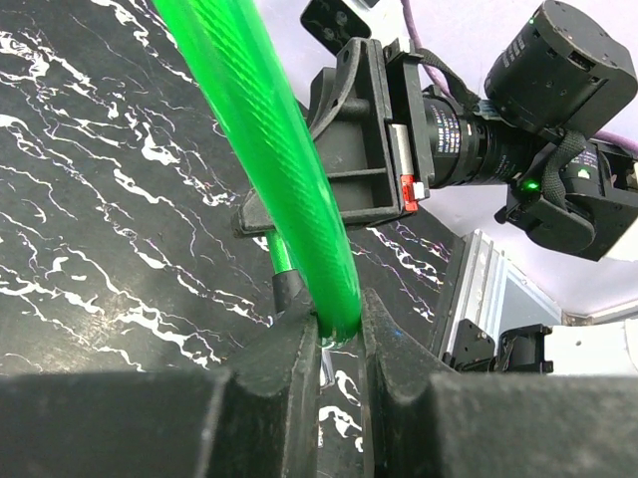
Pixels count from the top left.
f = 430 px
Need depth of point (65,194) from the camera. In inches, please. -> 16.5 in.
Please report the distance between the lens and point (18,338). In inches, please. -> 13.9 in.
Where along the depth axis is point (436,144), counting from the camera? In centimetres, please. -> 25.0 cm.
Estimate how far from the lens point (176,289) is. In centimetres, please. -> 43.5 cm.
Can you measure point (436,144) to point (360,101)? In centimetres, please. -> 5.3 cm.
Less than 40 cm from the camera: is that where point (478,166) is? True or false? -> True.
